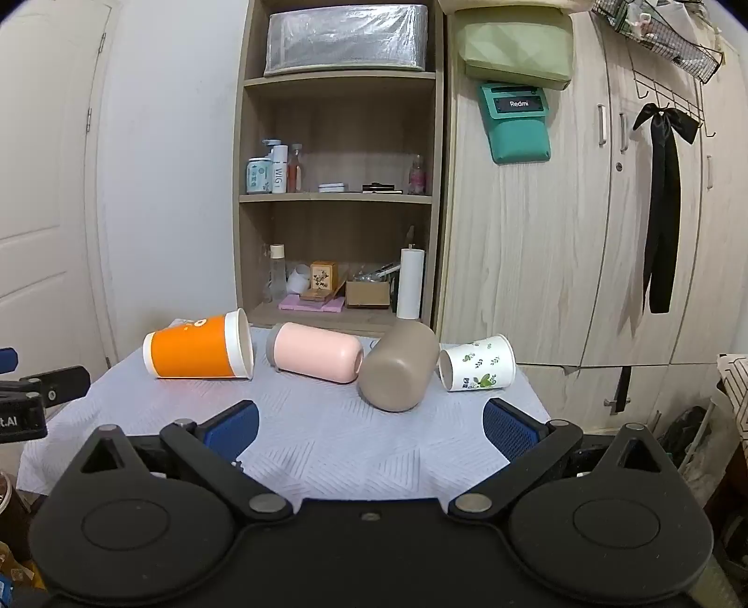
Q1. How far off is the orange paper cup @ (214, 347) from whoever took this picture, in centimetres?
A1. 38.0

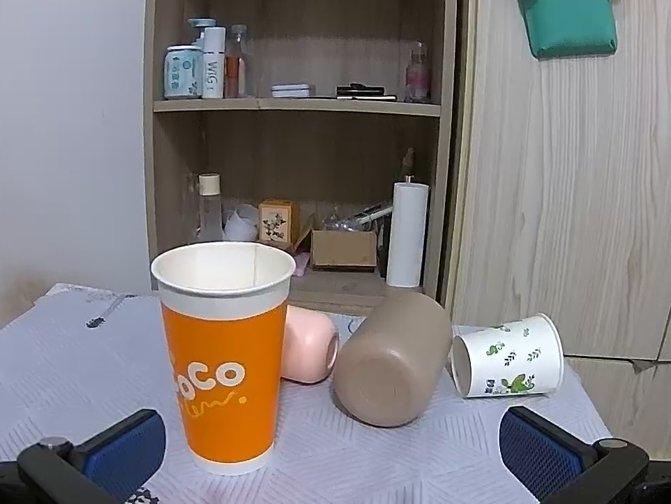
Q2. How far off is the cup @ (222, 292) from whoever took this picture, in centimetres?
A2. 26.7

